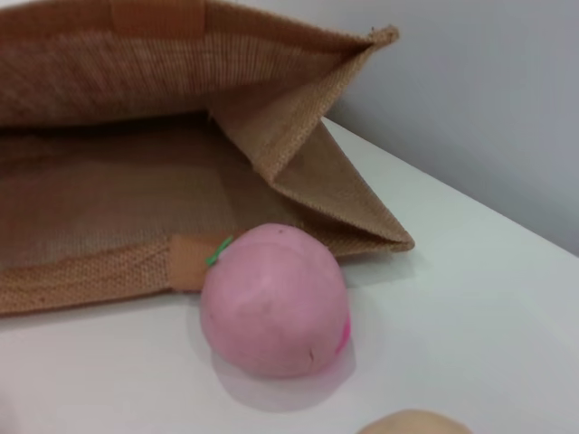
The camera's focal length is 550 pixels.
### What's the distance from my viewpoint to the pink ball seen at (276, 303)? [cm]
20.9 centimeters

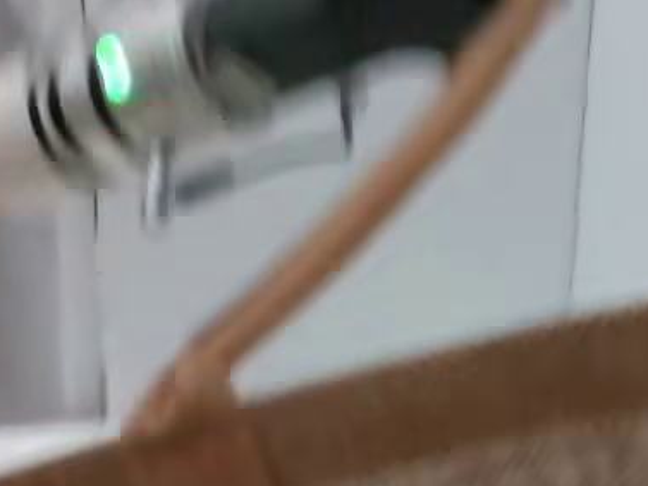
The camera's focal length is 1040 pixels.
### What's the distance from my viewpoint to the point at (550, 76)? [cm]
83.2 centimeters

